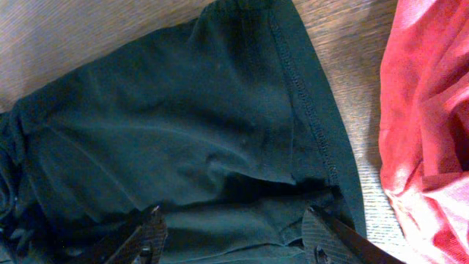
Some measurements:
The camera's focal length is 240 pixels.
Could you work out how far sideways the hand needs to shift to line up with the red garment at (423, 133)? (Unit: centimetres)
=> 8.4 centimetres right.
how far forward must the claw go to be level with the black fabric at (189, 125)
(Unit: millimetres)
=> 109 millimetres.
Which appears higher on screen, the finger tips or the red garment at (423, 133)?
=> The red garment at (423, 133).
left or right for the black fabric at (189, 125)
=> Left.
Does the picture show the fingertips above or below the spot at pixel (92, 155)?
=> Below.
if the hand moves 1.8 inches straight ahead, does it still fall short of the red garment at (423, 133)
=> No.
